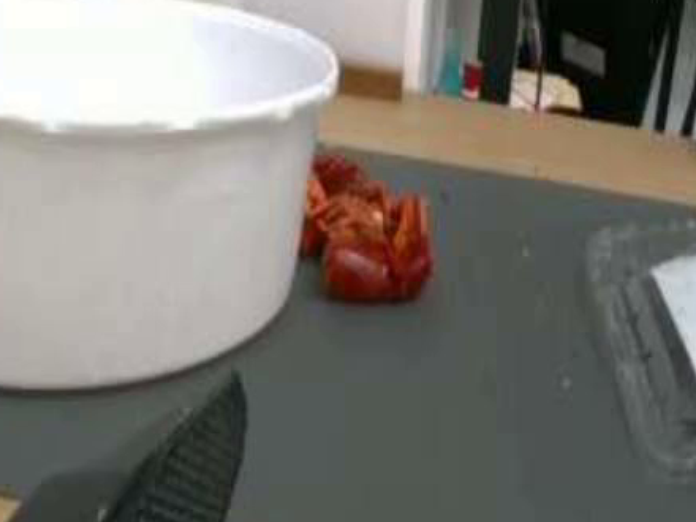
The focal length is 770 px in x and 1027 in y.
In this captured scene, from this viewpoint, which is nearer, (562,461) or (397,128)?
(562,461)

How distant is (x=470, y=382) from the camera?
35.1 centimetres

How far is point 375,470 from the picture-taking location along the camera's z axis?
0.974 ft

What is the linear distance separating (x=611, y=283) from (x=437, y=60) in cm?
58.5

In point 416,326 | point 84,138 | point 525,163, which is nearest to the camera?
point 84,138

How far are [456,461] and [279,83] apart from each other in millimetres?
205

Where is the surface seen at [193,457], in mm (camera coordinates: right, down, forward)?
(-19, 19, 105)

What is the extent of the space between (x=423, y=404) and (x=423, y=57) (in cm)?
55.7

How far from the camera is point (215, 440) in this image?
111 millimetres

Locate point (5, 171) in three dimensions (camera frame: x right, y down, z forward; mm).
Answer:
(-113, -22, 286)

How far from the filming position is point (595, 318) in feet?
1.34

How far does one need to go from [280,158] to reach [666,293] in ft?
0.64

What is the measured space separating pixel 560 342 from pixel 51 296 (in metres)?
0.23

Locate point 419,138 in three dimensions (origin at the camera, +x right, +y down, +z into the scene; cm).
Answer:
(6.6, -8.1, 68.9)

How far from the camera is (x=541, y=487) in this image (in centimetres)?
28.9

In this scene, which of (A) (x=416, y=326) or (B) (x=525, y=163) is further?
(B) (x=525, y=163)

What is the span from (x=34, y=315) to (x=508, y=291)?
0.790 ft

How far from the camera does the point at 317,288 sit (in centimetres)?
42.2

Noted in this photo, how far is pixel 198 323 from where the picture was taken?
0.34 metres

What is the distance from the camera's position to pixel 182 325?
33.6 cm

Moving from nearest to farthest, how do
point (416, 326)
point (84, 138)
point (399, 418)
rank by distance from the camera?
point (84, 138) < point (399, 418) < point (416, 326)

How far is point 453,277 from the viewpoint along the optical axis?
44.7cm
